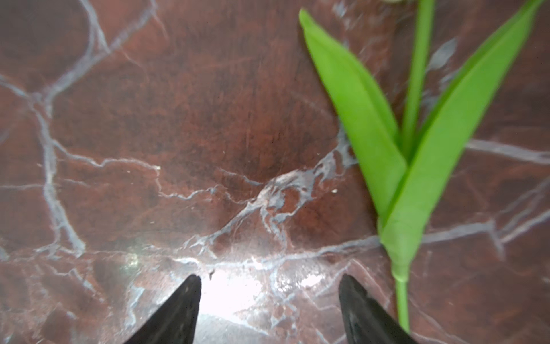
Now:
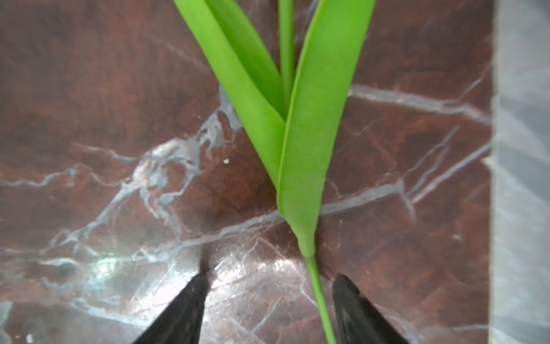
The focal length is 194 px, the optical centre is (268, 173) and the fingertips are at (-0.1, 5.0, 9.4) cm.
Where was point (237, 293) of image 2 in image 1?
[325, 306]
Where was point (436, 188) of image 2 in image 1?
[527, 231]
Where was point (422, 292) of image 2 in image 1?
[505, 330]
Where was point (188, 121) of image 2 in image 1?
[309, 157]
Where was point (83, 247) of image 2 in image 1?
[207, 250]
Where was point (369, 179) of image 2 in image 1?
[460, 216]
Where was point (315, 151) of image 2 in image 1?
[427, 192]
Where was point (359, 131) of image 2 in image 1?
[455, 174]
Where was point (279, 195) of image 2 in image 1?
[385, 224]
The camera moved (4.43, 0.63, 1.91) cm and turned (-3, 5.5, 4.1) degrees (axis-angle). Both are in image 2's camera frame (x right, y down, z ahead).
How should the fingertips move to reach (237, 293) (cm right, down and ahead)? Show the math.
In image 1: (325, 306)
Lens distortion: small
Corrected for the turn = (325, 306) rotated by (3, -5.5, -4.1) degrees = (312, 285)
Shift in x = 312 - 237 = 75 px
Pixels from centre = 312 - 268 = 44 px
Depth = (focal length × move right - pixels from centre × move ahead) / shift = (194 × 4.43 - 44 × 1.91) / 75 = (859.42 - 84.04) / 75 = 775.38 / 75 = 10.3 cm
Right of the camera ≈ -1.6 cm
Down from the camera ≈ 6.0 cm
Offset = (right, down, depth) - fingertips = (-1.6, 6.0, 10.3) - (-0.1, 5.0, 9.4) = (-1.5, 1.0, 0.9) cm
Between the fingers? maybe
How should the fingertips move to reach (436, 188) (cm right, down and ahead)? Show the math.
In image 1: (527, 231)
Lens distortion: small
Corrected for the turn = (527, 231) rotated by (3, -5.5, -4.1) degrees = (481, 199)
Shift in x = 481 - 436 = 45 px
Pixels from centre = 481 - 268 = 213 px
Depth = (focal length × move right - pixels from centre × move ahead) / shift = (194 × 4.43 - 213 × 1.91) / 45 = (859.42 - 406.83) / 45 = 452.59 / 45 = 10.1 cm
Right of the camera = (x - centre x) × depth / focal length = (436 - 268) × 10.1 / 194 = 8.7 cm
Down from the camera = (y - centre y) × depth / focal length = (188 - 173) × 10.1 / 194 = 0.8 cm
Offset = (right, down, depth) - fingertips = (8.7, 0.8, 10.1) - (-0.1, 5.0, 9.4) = (8.8, -4.2, 0.7) cm
Between the fingers? no
